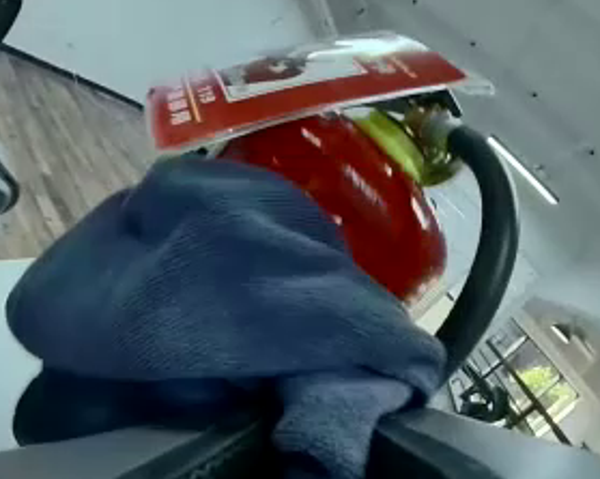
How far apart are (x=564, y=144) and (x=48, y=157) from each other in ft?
18.150

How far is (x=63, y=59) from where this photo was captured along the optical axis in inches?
105.26

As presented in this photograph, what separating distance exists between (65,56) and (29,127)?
1.375 m

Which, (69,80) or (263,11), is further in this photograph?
(263,11)

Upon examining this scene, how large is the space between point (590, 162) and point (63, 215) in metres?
5.442

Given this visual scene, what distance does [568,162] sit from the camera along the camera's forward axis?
360.2cm

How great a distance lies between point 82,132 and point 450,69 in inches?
125.71

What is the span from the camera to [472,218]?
4.699 metres

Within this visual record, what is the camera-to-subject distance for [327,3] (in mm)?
3899

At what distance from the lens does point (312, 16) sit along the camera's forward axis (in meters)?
4.435

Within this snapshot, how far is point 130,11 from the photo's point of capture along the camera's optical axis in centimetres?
277.3

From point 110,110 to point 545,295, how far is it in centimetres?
629.3

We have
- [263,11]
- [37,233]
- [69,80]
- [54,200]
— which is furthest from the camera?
[263,11]

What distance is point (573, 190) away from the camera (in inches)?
150.70

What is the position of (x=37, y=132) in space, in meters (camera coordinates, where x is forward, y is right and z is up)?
(1.970, -1.937, 0.783)

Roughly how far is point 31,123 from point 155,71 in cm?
205.0

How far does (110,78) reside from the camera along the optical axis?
326.3 centimetres

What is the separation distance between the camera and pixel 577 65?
2441 millimetres

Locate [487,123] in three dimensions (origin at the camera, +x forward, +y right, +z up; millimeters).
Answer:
(4494, 2930, 1829)

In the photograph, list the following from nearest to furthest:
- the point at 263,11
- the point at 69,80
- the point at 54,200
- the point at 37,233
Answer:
the point at 37,233
the point at 54,200
the point at 69,80
the point at 263,11

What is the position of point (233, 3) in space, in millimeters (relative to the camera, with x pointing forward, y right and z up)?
(3466, -846, 2926)

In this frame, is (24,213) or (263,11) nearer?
(24,213)

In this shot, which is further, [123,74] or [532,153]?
[532,153]
